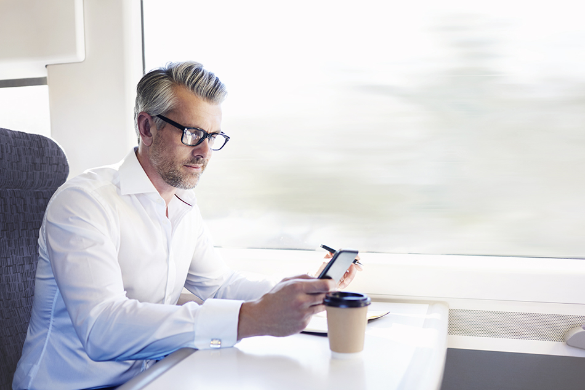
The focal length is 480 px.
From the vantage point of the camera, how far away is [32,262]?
4.13ft

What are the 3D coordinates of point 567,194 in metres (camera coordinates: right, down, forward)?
(0.83, 0.00, 1.43)

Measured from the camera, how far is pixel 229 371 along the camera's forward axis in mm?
870

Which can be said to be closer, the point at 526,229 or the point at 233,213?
the point at 526,229

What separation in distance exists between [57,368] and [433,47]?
140 cm

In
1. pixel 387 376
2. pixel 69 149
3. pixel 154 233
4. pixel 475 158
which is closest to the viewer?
pixel 387 376

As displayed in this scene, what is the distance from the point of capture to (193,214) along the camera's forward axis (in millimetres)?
1458

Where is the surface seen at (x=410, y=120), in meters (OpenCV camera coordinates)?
(0.38, -0.24, 1.54)

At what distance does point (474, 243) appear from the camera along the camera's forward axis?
4.92ft

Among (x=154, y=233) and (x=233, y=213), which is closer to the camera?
(x=154, y=233)

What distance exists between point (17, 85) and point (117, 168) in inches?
38.8

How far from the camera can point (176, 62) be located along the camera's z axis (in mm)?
1325

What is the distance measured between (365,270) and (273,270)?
1.01 feet

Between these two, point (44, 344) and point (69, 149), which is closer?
point (44, 344)

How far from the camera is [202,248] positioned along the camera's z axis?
1.47 meters

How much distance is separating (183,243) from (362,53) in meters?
0.85

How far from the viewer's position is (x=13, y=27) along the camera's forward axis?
70.5 inches

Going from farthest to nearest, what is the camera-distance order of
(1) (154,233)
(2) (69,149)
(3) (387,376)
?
(2) (69,149)
(1) (154,233)
(3) (387,376)

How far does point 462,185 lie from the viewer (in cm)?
150

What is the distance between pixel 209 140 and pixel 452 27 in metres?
0.85

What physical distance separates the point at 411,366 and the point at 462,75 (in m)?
0.98

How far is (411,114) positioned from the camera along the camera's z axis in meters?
1.54

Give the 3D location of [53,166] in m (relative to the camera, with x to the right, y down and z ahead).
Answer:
(-0.66, -0.08, 1.32)
